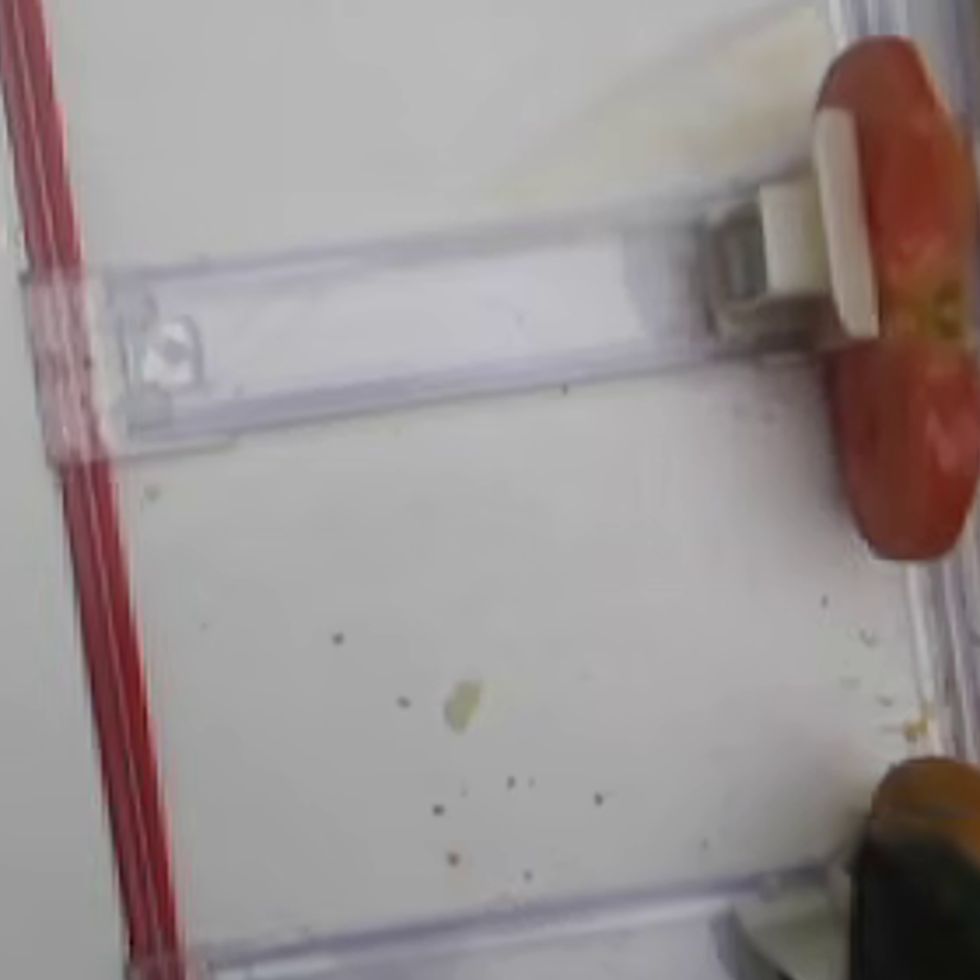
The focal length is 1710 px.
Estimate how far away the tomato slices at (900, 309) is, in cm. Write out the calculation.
Physical size ~ 9.0 cm
Edges: (887, 35), (912, 560)
Size in pixels = sqrt((912 - 887)**2 + (560 - 35)**2) = 526 px
Depth = focal length * physical size / size in pixels = 1710 * 9.0 / 526 = 29.3 cm
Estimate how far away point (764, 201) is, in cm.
29.8
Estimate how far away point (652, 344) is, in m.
0.343
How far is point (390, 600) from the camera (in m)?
0.345
